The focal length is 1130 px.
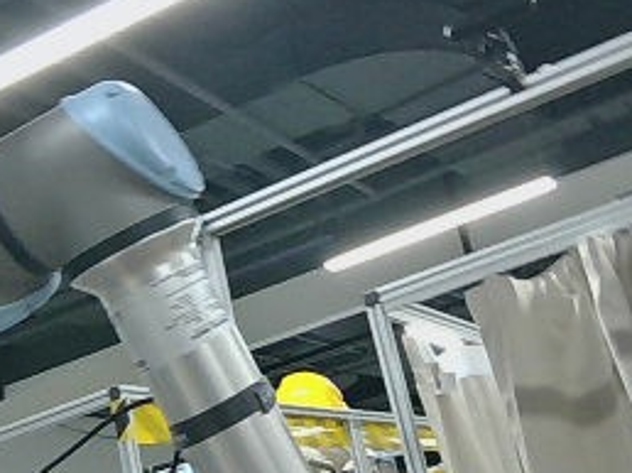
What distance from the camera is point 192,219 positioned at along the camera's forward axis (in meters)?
0.903

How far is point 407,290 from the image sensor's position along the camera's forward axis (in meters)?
2.219

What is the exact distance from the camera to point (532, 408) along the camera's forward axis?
2.060m

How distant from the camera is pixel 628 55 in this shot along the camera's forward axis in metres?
1.449

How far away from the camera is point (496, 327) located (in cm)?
212.1

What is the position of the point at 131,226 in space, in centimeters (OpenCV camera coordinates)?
(-14.1, -0.7, 86.6)

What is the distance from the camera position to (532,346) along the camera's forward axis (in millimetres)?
2080

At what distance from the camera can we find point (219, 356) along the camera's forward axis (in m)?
0.861

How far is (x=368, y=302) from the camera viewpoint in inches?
88.17

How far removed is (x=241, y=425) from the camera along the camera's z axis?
2.758ft
